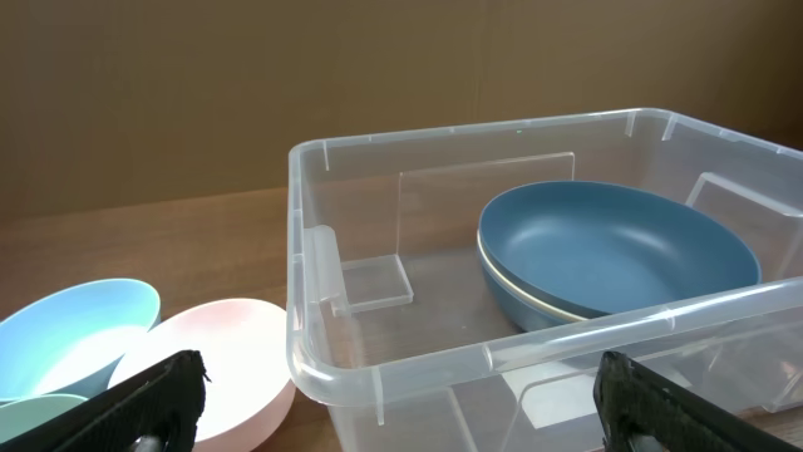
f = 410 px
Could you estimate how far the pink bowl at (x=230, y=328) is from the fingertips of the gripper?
~258 mm
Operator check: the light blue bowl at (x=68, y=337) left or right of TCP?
Left
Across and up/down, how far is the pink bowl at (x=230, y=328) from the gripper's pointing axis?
Left 133 mm and down 135 mm
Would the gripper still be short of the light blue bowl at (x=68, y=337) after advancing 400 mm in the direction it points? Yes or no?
No
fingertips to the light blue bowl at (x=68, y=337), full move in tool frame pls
Left 276 mm, down 155 mm and forward 186 mm
